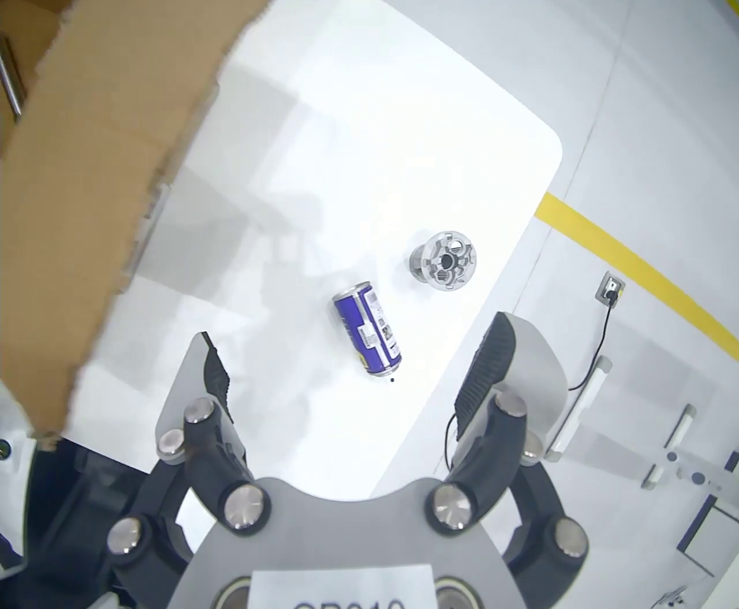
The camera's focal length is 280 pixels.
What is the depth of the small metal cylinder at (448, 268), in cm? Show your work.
Actual size ≈ 5.6 cm
Edge pixels: (429, 239), (461, 287)
Apparent size = √((461 − 429)² + (287 − 239)²) = 58 px
Depth = focal length × actual size ÷ apparent size = 280 × 5.6 ÷ 58 = 27.0 cm
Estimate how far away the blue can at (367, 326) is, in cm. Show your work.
Actual size ≈ 9.6 cm
Edge pixels: (350, 288), (389, 373)
Apparent size = √((389 − 350)² + (373 − 288)²) = 94 px
Depth = focal length × actual size ÷ apparent size = 280 × 9.6 ÷ 94 = 28.6 cm
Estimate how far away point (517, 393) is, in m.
0.080
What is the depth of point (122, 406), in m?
0.300
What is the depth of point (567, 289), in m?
1.003
